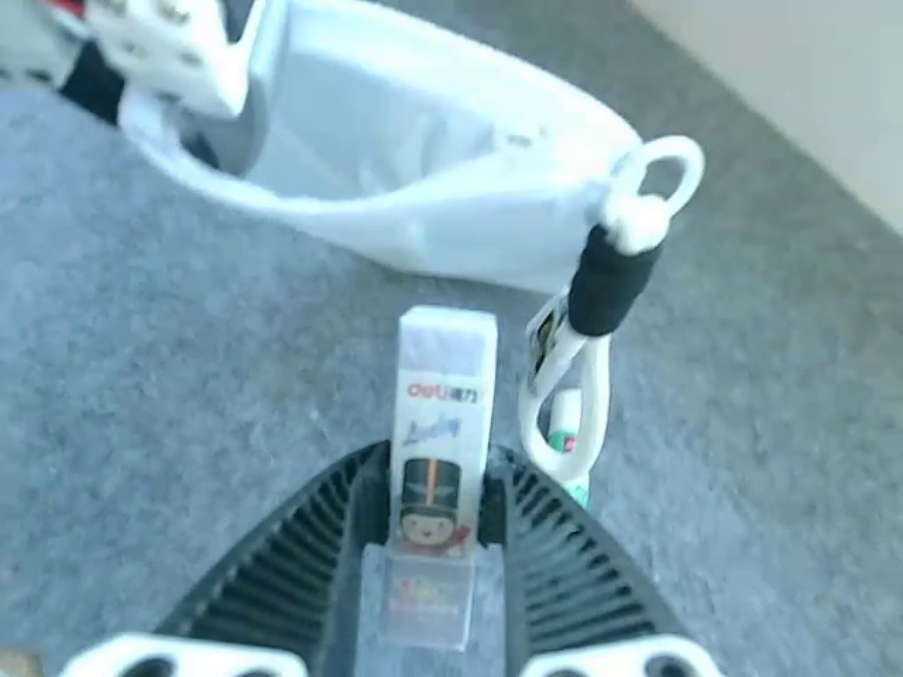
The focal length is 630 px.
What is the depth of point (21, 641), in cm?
22.2
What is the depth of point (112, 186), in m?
0.350
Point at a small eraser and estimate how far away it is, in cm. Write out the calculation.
Position in the image: (446, 344)
Endpoints: (434, 555), (450, 310)
Span in the image = √((450 - 434)² + (555 - 310)²) = 246 px
Physical span ≈ 4.8 cm
Distance = focal length · physical span / span in the image = 630 · 4.8 / 246 = 12.3 cm
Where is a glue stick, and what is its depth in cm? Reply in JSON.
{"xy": [566, 402], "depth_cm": 29.5}
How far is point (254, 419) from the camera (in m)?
0.284
